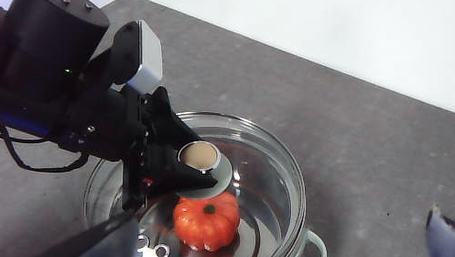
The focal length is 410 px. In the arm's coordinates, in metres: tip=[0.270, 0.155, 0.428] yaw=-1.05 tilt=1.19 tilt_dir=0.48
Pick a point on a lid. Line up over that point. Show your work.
Lid: at (268, 188)
Going straight down, the gripper lands: below the picture
Gap right in the picture: about 0.011 m
Gap up in the picture: about 0.274 m
Picture right, in the arm's axes = (cos(yaw), sin(yaw)) = (cos(-1.05), sin(-1.05)) = (0.498, -0.867)
Picture up, in the arm's axes = (-sin(yaw), cos(yaw)) = (0.867, 0.498)
Move = gap right * picture right + gap up * picture up = 0.011 * (0.498, -0.867) + 0.274 * (0.867, 0.498) = (0.243, 0.127) m
Target = tip + move = (0.270, 0.155) + (0.243, 0.127) = (0.513, 0.282) m
Distance to move = sqrt(0.243^2 + 0.127^2) = 0.274 m
Lined up before moving (within 0.02 m)? 0.274 >= 0.02, so no
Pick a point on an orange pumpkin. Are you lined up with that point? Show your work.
Orange pumpkin: at (205, 221)
Going straight down, the gripper lands: below the picture
Gap right in the picture: about -0.062 m
Gap up in the picture: about 0.207 m
Picture right, in the arm's axes = (cos(yaw), sin(yaw)) = (cos(-1.05), sin(-1.05)) = (0.498, -0.867)
Picture up, in the arm's axes = (-sin(yaw), cos(yaw)) = (0.867, 0.498)
Move = gap right * picture right + gap up * picture up = -0.062 * (0.498, -0.867) + 0.207 * (0.867, 0.498) = (0.149, 0.157) m
Target = tip + move = (0.270, 0.155) + (0.149, 0.157) = (0.419, 0.312) m
Distance to move = sqrt(0.149^2 + 0.157^2) = 0.216 m
Lined up (within 0.02 m)? 0.216 >= 0.02, so no
